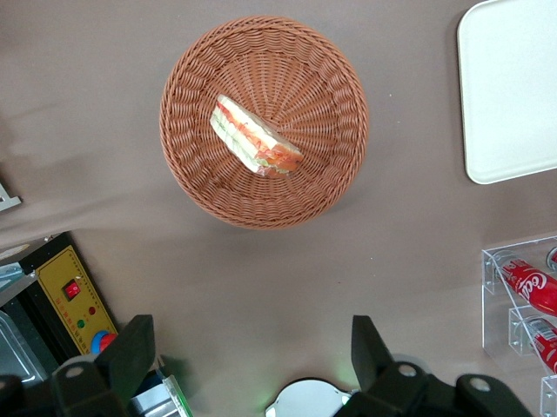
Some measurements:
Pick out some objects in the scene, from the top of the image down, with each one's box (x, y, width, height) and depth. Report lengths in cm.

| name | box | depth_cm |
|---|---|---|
| white tray | [458, 0, 99, 184] | 49.1 |
| brown wicker basket | [160, 17, 208, 212] | 48.7 |
| wrapped sandwich | [210, 95, 93, 82] | 41.4 |
| clear acrylic rack | [482, 236, 75, 181] | 66.0 |
| red cola bottle | [493, 250, 64, 66] | 51.3 |

